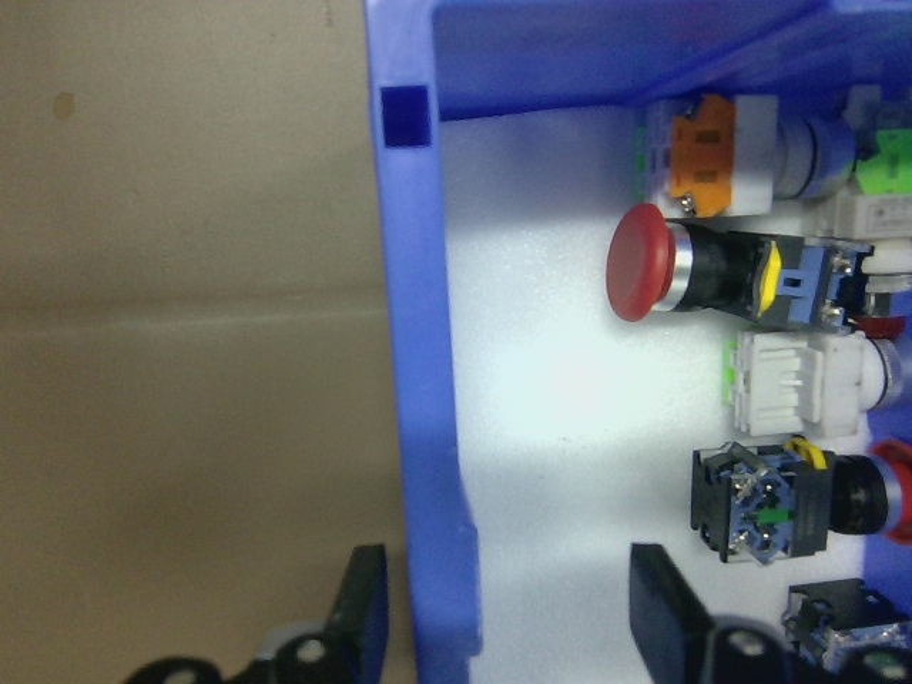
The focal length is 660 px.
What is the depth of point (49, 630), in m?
0.249
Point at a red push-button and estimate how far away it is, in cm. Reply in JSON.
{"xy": [637, 261], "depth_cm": 21.2}
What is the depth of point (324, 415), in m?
0.241
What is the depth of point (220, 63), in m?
0.219
